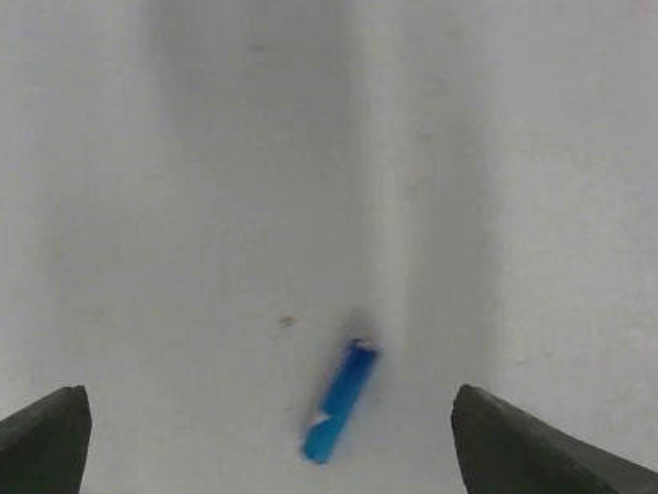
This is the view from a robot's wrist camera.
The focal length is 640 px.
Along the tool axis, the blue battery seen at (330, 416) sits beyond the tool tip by 2.7 cm.
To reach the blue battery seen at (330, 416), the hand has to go right.
